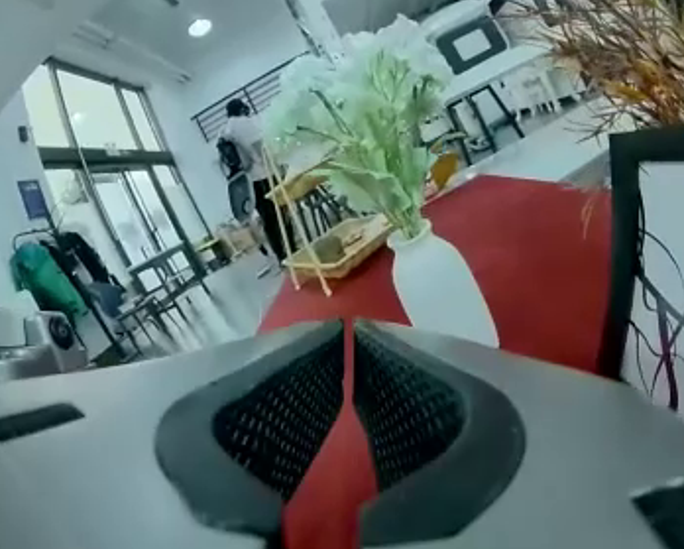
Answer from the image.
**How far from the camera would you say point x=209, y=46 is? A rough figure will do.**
Roughly 4.4 m.

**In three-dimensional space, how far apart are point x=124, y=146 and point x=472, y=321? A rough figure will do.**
Roughly 6.1 m.

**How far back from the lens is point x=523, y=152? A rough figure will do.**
Roughly 1.0 m.

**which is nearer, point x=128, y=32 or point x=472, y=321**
Point x=472, y=321.

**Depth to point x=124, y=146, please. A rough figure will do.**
Roughly 4.3 m.

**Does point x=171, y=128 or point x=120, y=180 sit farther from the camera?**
Point x=171, y=128.

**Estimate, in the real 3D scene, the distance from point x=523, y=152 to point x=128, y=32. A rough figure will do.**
Roughly 6.1 m.

